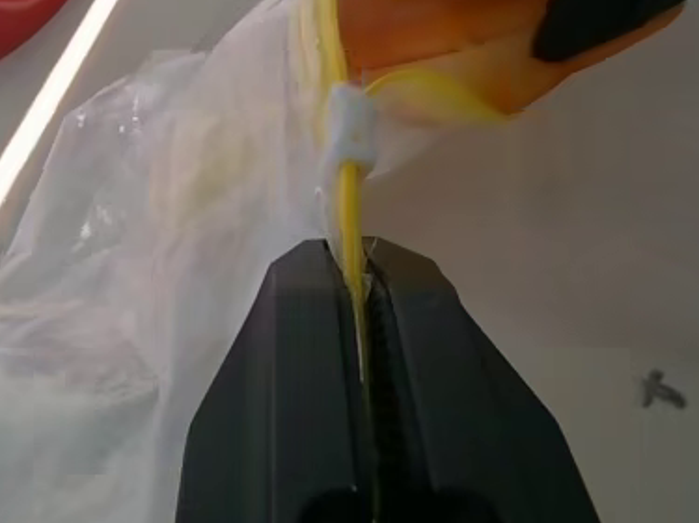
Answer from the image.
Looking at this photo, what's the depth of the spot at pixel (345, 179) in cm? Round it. 10
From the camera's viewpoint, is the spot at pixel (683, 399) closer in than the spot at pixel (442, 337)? nope
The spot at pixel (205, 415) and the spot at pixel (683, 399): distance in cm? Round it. 11
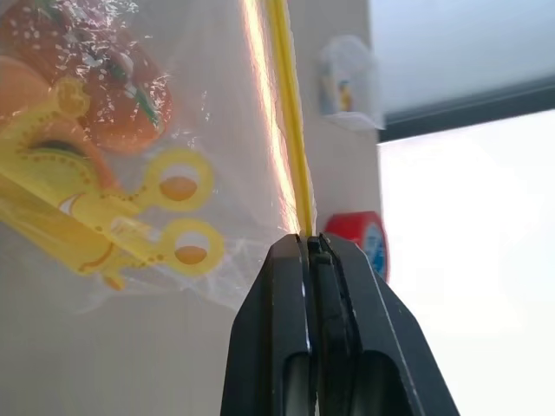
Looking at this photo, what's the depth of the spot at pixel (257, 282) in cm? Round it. 7
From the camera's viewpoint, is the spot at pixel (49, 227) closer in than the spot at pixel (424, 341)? nope
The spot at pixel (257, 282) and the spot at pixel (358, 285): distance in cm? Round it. 2
